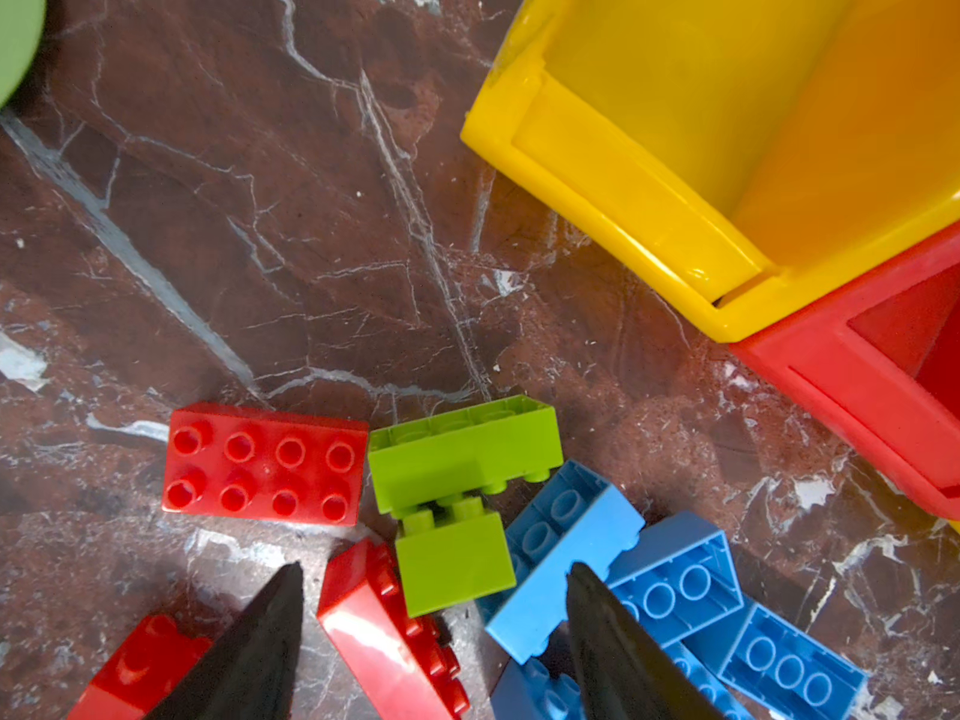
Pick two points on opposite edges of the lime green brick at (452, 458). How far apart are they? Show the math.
True size ≈ 6.3 cm
Edge pixels: (373, 478), (558, 432)
Apparent size = √((558 - 373)² + (478 - 432)²) = 191 px
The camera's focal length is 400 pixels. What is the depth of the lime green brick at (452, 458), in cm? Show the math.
Distance from the camera = focal length · true size / apparent size = 400 · 6.3 / 191 = 13.2 cm
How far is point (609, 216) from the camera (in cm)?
13.4
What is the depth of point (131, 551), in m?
0.149
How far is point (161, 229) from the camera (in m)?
0.146
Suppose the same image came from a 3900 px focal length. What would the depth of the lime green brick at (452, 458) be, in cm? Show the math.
Distance from the camera = focal length · true size / apparent size = 3900 · 6.3 / 191 = 128.6 cm
